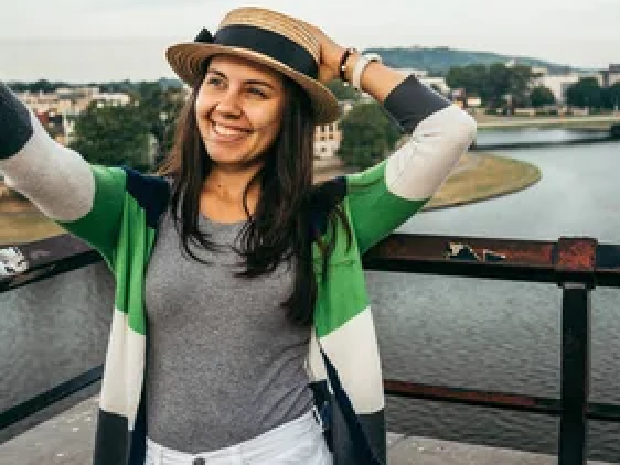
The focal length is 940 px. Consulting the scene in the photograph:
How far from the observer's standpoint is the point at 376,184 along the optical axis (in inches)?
75.1

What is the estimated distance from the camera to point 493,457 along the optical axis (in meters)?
2.68

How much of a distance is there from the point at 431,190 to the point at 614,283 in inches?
18.0

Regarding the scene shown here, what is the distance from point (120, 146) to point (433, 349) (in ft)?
117

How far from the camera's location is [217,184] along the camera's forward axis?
1897 mm

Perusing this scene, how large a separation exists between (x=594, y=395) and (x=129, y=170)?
631 inches

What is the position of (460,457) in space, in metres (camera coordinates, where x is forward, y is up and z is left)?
(2.69, -0.64, -0.43)

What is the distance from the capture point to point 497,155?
71.3m

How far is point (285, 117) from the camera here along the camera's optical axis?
1.86m

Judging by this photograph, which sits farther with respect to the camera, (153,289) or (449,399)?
(449,399)

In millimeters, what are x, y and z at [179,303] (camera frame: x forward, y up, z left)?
(1761, -128, 237)

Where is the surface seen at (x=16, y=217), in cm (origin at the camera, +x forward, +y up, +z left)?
(4713, 80, 1426)

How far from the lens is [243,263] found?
5.78 ft

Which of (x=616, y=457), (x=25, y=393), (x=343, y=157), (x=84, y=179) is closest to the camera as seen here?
(x=84, y=179)

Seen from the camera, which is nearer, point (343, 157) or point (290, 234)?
point (290, 234)

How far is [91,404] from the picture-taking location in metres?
3.11

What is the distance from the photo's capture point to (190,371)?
1766 millimetres

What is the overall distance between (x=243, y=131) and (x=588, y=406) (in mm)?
956

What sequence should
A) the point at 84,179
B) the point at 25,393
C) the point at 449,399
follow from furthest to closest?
1. the point at 25,393
2. the point at 449,399
3. the point at 84,179

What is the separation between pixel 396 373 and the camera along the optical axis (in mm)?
18672

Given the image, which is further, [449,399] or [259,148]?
[449,399]

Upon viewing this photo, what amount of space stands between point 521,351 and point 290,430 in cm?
1864

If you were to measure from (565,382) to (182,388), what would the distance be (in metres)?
0.83
